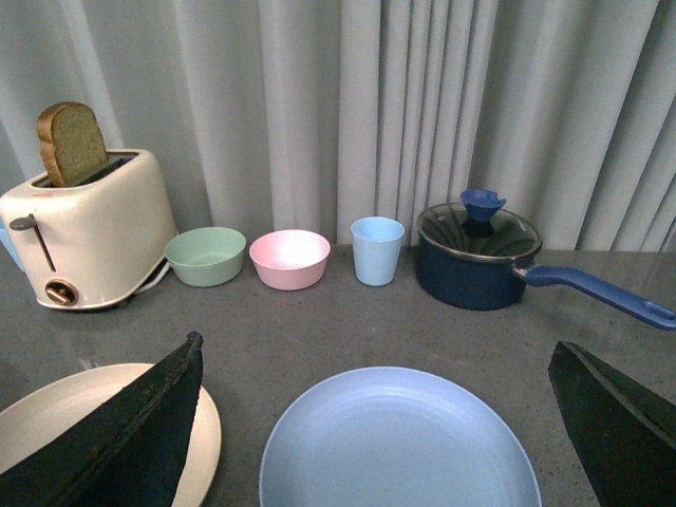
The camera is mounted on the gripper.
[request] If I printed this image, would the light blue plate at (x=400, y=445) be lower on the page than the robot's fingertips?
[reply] yes
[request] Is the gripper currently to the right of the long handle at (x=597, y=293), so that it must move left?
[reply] no
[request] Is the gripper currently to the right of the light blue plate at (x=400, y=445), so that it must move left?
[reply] no
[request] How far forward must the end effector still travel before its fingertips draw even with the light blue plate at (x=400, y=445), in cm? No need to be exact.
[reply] 17 centimeters
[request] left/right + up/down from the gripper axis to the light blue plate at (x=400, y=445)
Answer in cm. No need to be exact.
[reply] right 5 centimeters, then down 27 centimeters
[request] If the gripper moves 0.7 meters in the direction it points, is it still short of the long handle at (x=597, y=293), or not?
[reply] no
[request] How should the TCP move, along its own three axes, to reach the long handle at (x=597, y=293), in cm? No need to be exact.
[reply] right 27 centimeters, then down 19 centimeters, then forward 30 centimeters
